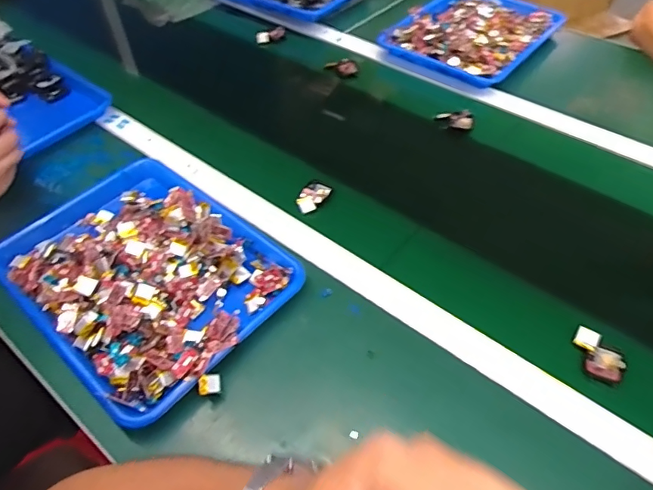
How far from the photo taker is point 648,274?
3.856ft

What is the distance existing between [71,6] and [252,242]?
3.662 feet

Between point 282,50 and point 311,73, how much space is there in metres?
0.31

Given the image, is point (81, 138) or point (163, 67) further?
point (163, 67)

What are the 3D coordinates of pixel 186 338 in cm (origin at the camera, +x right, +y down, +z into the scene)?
(-14.8, 9.9, 51.0)

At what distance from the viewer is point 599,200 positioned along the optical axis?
1241 mm

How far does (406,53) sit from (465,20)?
0.531 ft

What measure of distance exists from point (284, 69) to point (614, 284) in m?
1.02

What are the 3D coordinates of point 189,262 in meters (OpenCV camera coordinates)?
(-0.161, 0.021, 0.566)

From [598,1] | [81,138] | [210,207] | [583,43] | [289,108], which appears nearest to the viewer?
[210,207]

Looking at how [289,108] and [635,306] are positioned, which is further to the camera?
[289,108]

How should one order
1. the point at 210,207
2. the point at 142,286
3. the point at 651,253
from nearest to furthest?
the point at 142,286, the point at 210,207, the point at 651,253

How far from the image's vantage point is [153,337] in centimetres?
50.4

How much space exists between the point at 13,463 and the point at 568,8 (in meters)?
2.48

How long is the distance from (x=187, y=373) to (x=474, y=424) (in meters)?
0.28

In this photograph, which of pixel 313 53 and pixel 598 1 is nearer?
pixel 313 53

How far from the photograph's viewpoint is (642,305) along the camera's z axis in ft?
3.86

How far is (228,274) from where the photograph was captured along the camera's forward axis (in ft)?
1.85

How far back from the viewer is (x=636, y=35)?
2.802 ft

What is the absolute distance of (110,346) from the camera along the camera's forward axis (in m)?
0.51

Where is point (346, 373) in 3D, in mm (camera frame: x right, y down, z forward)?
(21, 135, 504)

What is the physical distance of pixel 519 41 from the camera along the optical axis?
2.808 feet

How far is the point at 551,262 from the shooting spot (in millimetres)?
1318
